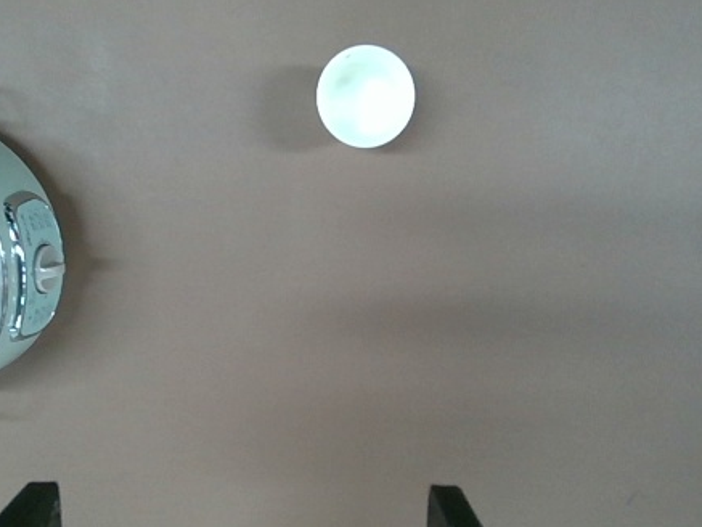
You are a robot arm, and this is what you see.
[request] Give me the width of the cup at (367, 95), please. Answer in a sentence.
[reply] It's about 7.9 centimetres across.
